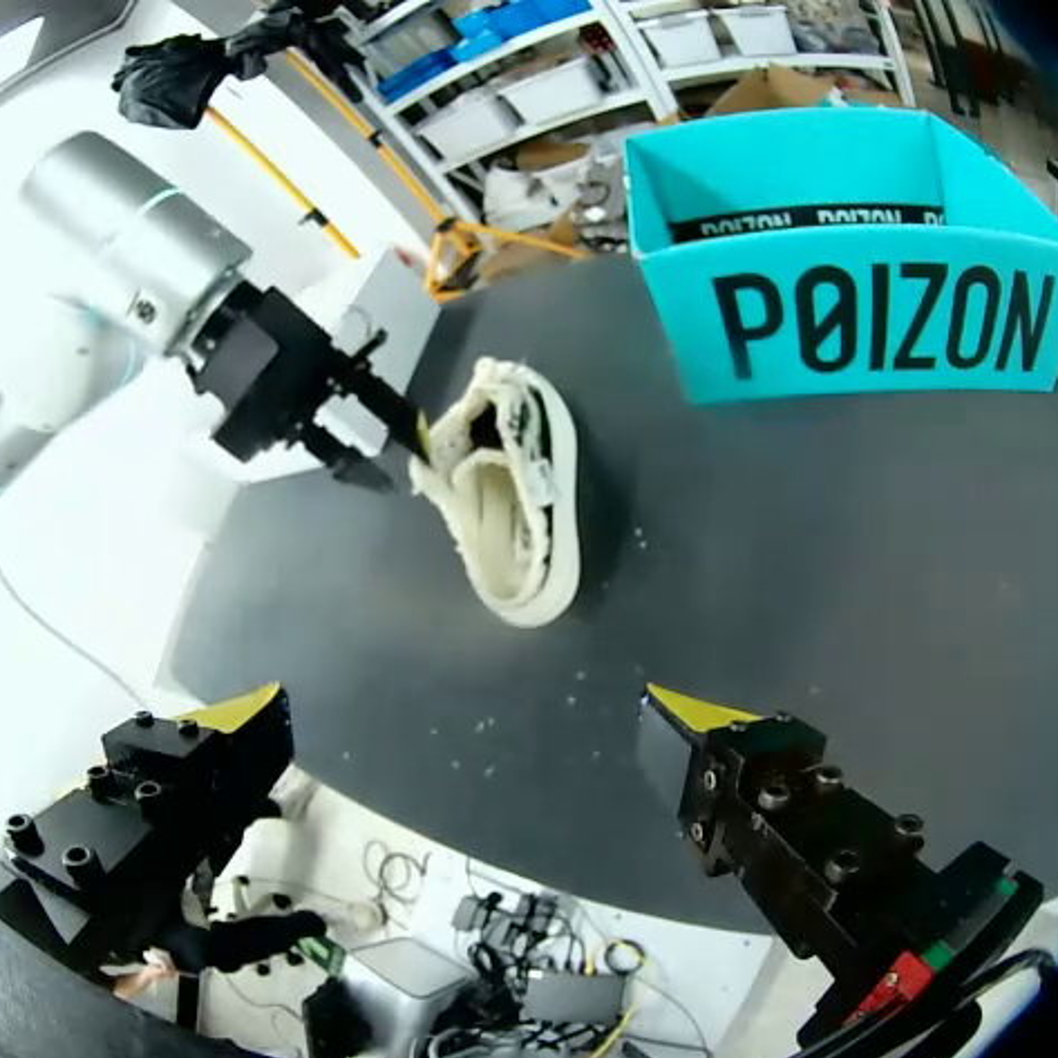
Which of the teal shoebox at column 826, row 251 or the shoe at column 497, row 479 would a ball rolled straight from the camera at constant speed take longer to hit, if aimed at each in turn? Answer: the shoe
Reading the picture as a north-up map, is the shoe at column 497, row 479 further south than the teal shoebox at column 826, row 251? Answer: yes
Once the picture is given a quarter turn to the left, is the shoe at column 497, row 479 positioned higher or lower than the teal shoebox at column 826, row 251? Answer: lower
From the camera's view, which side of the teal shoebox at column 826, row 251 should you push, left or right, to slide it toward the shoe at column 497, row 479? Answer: right
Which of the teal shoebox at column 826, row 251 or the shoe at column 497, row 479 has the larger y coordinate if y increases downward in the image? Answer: the shoe
